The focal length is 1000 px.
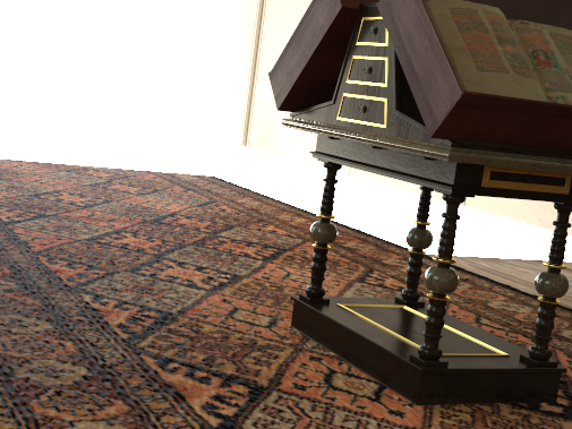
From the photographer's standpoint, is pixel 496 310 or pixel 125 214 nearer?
pixel 496 310

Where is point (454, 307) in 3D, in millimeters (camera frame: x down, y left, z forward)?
(633, -1148, 6880)

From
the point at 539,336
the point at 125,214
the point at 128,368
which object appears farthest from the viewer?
the point at 125,214

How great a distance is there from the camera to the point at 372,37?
4.86m

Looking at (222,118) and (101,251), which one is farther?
(222,118)

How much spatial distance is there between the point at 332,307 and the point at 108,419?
6.43 ft

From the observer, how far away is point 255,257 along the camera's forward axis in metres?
7.79

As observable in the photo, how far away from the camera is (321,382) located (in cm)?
469

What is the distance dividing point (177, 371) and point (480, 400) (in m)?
1.41

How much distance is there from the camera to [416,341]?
16.4 feet

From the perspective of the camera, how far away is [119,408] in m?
3.96

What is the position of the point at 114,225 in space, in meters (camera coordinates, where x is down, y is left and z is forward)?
(0.10, 1.45, 8.44)

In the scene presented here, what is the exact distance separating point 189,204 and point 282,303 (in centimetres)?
436

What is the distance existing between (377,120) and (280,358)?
128 centimetres

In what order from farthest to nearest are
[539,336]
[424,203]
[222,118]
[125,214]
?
[222,118] > [125,214] > [424,203] > [539,336]

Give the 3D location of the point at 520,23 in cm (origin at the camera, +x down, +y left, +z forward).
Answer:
(-85, -104, 453)

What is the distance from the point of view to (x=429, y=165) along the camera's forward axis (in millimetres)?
4570

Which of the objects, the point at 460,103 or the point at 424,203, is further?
the point at 424,203

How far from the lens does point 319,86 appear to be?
17.9 ft

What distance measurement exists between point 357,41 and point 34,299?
2.27 m

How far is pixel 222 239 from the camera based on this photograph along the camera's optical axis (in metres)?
8.48

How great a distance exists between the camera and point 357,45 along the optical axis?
4.98m

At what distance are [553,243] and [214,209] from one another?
19.2 ft
